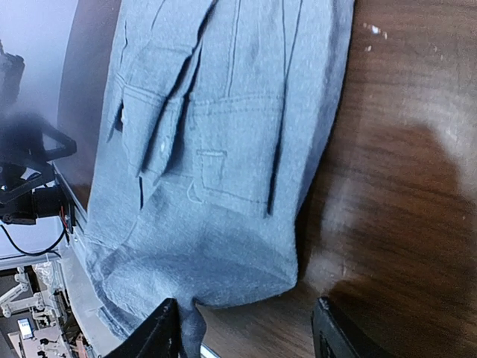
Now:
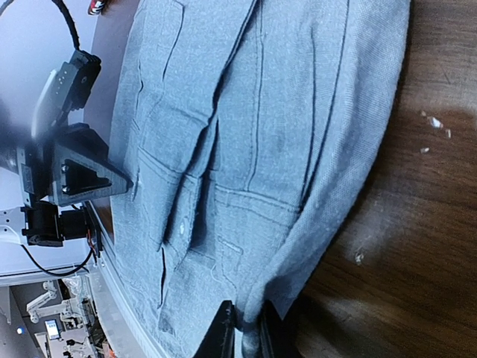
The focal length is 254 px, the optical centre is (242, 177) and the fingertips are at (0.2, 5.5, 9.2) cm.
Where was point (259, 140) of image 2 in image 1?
[235, 55]
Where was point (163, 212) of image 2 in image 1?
[145, 134]
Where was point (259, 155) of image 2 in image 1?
[235, 66]
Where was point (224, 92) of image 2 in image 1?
[208, 27]
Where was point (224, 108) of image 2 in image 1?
[208, 39]
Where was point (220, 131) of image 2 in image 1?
[201, 58]
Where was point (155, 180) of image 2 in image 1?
[140, 107]
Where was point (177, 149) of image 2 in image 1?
[163, 77]
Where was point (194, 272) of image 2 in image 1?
[170, 200]
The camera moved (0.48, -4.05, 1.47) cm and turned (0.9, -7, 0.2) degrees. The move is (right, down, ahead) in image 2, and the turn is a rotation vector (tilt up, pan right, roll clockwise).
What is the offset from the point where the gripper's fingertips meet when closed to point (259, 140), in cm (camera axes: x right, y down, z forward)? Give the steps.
Match in image 1: (235, 55)
Lens distortion: too large to triangulate
Depth: about 9.7 cm
Right of the camera = (x - centre x) * depth / focal length = (259 - 242) * 9.7 / 254 = 0.6 cm
Down from the camera = (y - centre y) * depth / focal length = (140 - 177) * 9.7 / 254 = -1.4 cm
From the fingertips = (right, down, depth) - fingertips = (0.6, -1.4, 9.7) - (0.2, 5.5, 9.2) = (0.4, -6.9, 0.5) cm
If I closed now, would that point be between the fingertips? no
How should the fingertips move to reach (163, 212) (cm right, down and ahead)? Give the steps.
Match in image 1: (145, 134)
Lens distortion: small
Without the rotation = (145, 134) rotated by (-0.9, 7, -0.2) degrees = (179, 140)
Shift in y = 140 - 212 = -72 px
Pixels from centre = 140 - 177 = -37 px
Depth = (focal length * move down - pixels from centre * move ahead) / shift = (254 * (-4.05) - (-37) * 1.47) / (-72) = (-1028.7 - (-54.39)) / (-72) = -974.31 / (-72) = 13.5 cm
Right of the camera: about -4.4 cm
Down from the camera: about 1.9 cm
From the fingertips = (right, down, depth) - fingertips = (-4.4, 1.9, 13.5) - (0.2, 5.5, 9.2) = (-4.6, -3.6, 4.3) cm
If I closed now, would that point be between the fingertips? no
